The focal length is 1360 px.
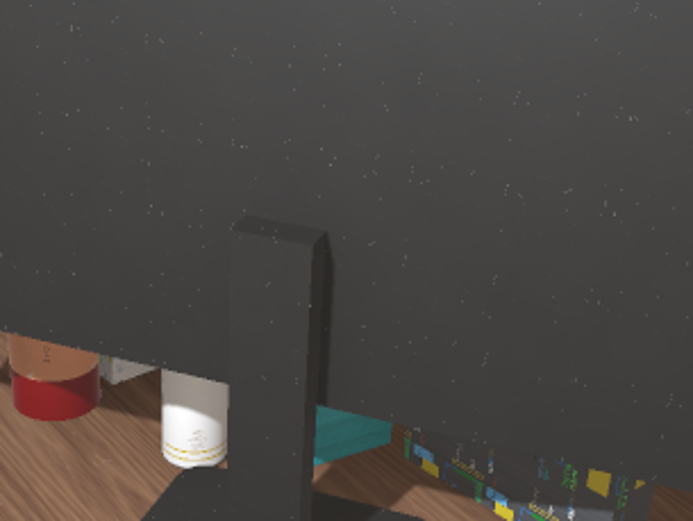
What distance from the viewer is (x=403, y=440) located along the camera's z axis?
1.16 meters

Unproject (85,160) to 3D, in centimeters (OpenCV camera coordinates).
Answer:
(-17.3, -6.6, 91.0)

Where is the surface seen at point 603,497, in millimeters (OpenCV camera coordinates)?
(188, 173, 986)

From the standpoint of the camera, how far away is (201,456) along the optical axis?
3.592ft

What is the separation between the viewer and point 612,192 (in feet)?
2.62

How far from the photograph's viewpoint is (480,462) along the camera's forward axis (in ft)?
3.51

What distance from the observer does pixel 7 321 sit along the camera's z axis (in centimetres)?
99.0

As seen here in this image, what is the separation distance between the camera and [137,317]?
949mm

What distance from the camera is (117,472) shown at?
1.10m

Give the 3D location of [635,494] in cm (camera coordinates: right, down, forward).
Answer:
(21.3, 17.3, 99.8)

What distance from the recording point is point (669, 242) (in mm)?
798

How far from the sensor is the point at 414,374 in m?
0.89
